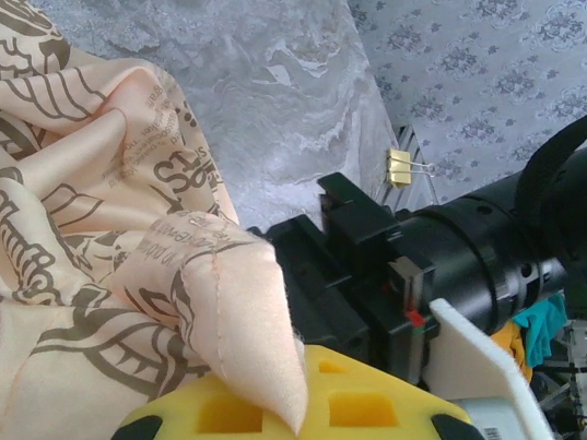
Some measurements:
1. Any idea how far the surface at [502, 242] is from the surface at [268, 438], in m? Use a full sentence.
In the real scene, the surface at [502, 242] and the surface at [268, 438] are separated by 0.137 m, point to point.
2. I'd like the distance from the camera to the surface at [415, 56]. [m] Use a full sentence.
From the lens, the surface at [415, 56] is about 0.641 m away.
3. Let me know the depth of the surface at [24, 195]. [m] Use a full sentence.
The distance from the camera to the surface at [24, 195] is 0.160 m.
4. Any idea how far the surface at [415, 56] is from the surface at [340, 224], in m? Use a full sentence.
The surface at [340, 224] lies at a distance from the surface at [415, 56] of about 0.581 m.
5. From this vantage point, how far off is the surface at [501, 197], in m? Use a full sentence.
In this image, the depth of the surface at [501, 197] is roughly 0.177 m.
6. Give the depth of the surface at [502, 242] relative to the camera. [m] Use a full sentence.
From the viewpoint of this photo, the surface at [502, 242] is 0.165 m away.
